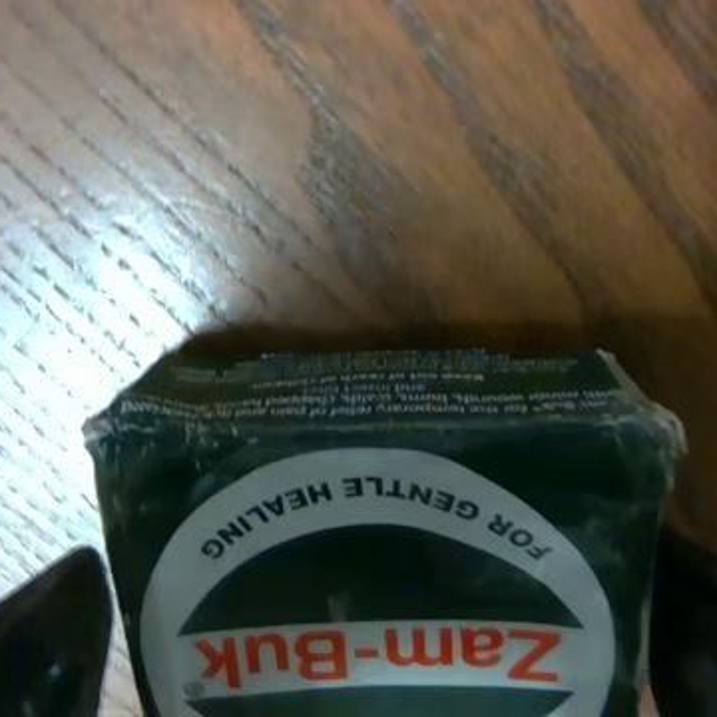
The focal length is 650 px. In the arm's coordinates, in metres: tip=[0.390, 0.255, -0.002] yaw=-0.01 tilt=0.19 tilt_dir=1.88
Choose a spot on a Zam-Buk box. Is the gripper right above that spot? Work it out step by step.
Zam-Buk box: at (385, 538)
Going straight down, the gripper lands at: (347, 592)
Offset right in the image ≈ 0.005 m
Offset up in the image ≈ 0.021 m
Image right, in the arm's axes = (cos(yaw), sin(yaw)) = (cos(-0.01), sin(-0.01)) = (1.000, -0.010)
Image up, in the arm's axes = (-sin(yaw), cos(yaw)) = (0.010, 1.000)
Move = offset right · image right + offset up · image up = 0.005 · (1.000, -0.010) + 0.021 · (0.010, 1.000) = (0.005, 0.021) m
New position = tip + move = (0.390, 0.255) + (0.005, 0.021) = (0.395, 0.276) m
Distance to move = √(0.005² + 0.021²) = 0.022 m
Lined up (within 0.02 m)? 0.022 ≥ 0.02, so no
